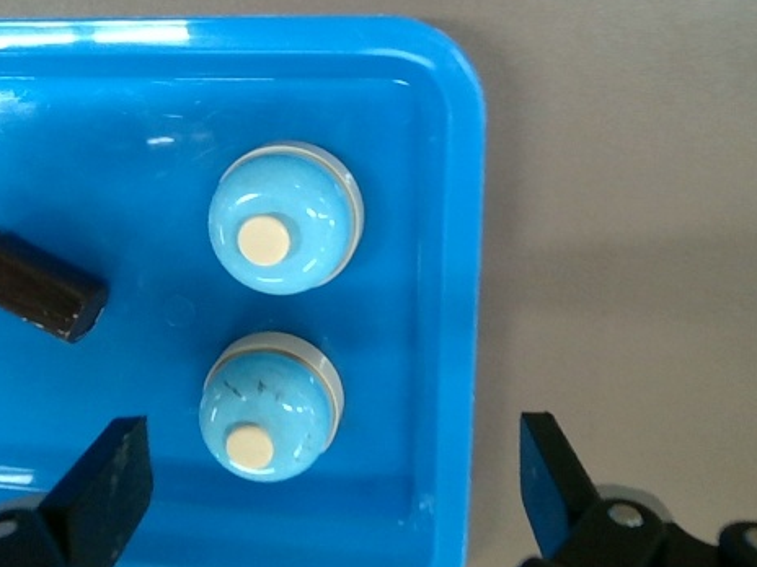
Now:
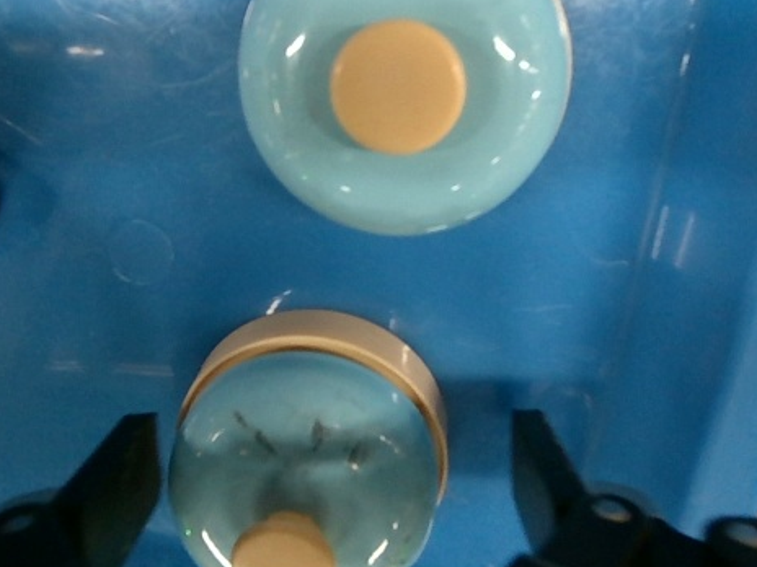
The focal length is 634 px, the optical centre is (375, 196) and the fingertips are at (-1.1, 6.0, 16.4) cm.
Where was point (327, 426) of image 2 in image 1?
[264, 384]
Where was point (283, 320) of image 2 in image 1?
[247, 338]
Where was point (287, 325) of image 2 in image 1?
[249, 340]
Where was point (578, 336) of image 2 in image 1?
[397, 331]
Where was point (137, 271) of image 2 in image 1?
[178, 320]
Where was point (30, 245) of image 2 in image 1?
[125, 312]
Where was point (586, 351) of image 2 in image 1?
[402, 339]
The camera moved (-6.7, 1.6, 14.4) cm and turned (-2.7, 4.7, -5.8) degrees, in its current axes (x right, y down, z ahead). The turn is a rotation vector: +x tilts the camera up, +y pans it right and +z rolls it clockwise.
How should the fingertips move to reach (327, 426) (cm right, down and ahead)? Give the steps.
Match in image 1: (264, 384)
Lens distortion: small
Corrected for the turn = (264, 384) rotated by (2.7, -4.7, 5.8) degrees = (194, 340)
Parallax in x = 194 - 327 = -133 px
Pixels from centre = 194 - 375 = -181 px
Depth = (focal length * move right - pixels from centre * move ahead) / parallax = (634 * (-6.7) - (-181) * 14.4) / (-133) = (-4247.8 - (-2606.4)) / (-133) = -1641.4 / (-133) = 12.3 cm
Right of the camera = (x - centre x) * depth / focal length = (327 - 375) * 12.3 / 634 = -0.9 cm
Down from the camera = (y - centre y) * depth / focal length = (426 - 196) * 12.3 / 634 = 4.5 cm
Offset = (right, down, depth) - fingertips = (-0.9, 4.5, 12.3) - (-1.1, 6.0, 16.4) = (0.2, -1.5, -4.1) cm
Is that point where the fingertips would close? no
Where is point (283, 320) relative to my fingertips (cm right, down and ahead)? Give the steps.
Match in image 1: (247, 338)
Lens distortion: small
Corrected for the turn = (247, 338) rotated by (2.7, -4.7, 5.8) degrees = (181, 293)
Parallax in x = 181 - 283 = -102 px
Pixels from centre = 181 - 375 = -194 px
Depth = (focal length * move right - pixels from centre * move ahead) / parallax = (634 * (-6.7) - (-194) * 14.4) / (-102) = (-4247.8 - (-2793.6)) / (-102) = -1454.2 / (-102) = 14.3 cm
Right of the camera = (x - centre x) * depth / focal length = (283 - 375) * 14.3 / 634 = -2.1 cm
Down from the camera = (y - centre y) * depth / focal length = (320 - 196) * 14.3 / 634 = 2.8 cm
Offset = (right, down, depth) - fingertips = (-2.1, 2.8, 14.3) - (-1.1, 6.0, 16.4) = (-1.0, -3.2, -2.1) cm
Is that point where the fingertips would close? no
